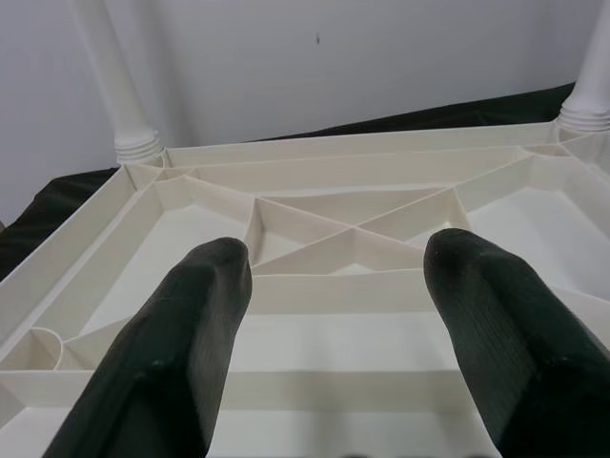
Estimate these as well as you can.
* **the surface at (30, 228)/the surface at (212, 292) farther from lens:** the surface at (30, 228)
* **the surface at (341, 79) distance from viewpoint:** 23 inches
* **camera depth of the surface at (555, 232):** 12 inches
* **depth reading for the surface at (504, 196):** 14 inches
* **closer to camera (the surface at (323, 430) vs the surface at (90, 268)):** the surface at (323, 430)
* **range the surface at (341, 79) to the surface at (212, 292):** 22 inches
